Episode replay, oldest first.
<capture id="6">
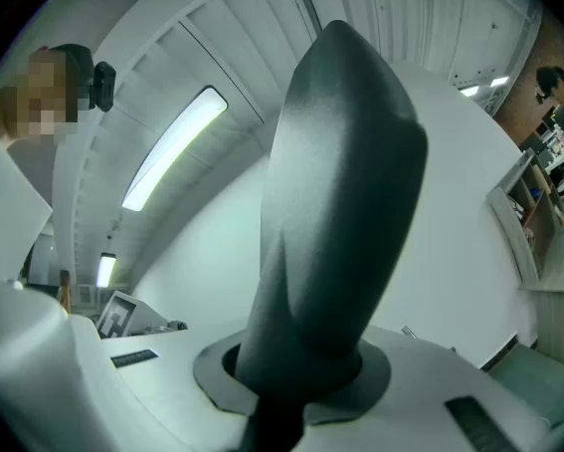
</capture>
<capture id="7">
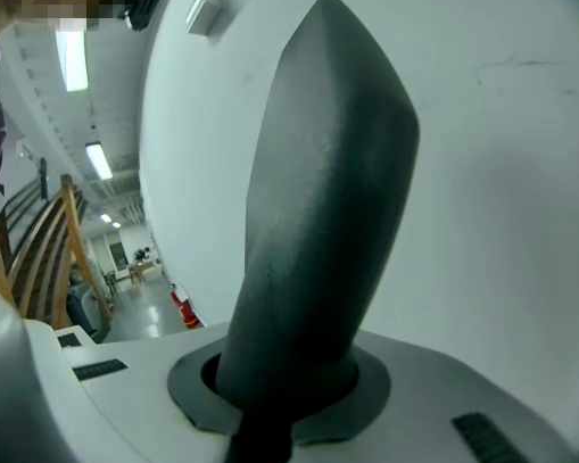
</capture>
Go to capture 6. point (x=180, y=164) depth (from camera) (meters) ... 1.34
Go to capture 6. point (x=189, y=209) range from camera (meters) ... 1.56
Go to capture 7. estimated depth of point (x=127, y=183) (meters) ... 2.14
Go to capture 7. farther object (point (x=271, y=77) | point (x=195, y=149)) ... point (x=195, y=149)
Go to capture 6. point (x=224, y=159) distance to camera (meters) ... 1.47
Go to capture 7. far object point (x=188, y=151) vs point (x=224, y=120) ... point (x=188, y=151)
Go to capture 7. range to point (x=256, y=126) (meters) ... 0.22
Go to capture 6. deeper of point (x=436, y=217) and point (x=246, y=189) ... point (x=246, y=189)
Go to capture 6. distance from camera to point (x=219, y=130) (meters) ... 1.24
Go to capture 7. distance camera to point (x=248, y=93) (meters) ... 0.21
